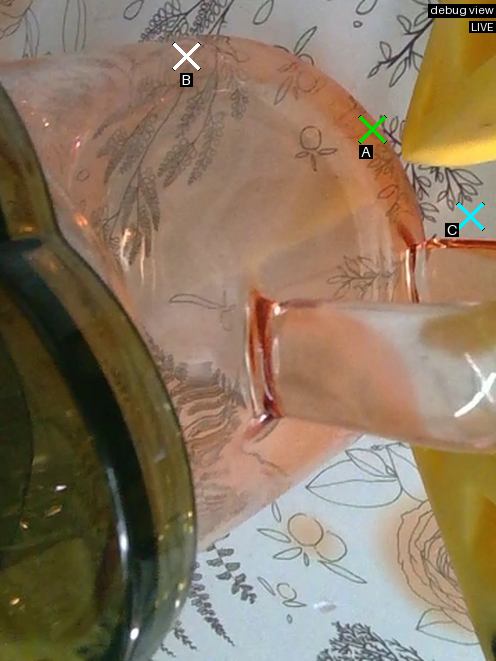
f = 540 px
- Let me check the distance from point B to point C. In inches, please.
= 3.0
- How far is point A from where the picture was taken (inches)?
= 4.5
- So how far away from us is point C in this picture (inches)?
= 4.4
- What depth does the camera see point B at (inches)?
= 4.9
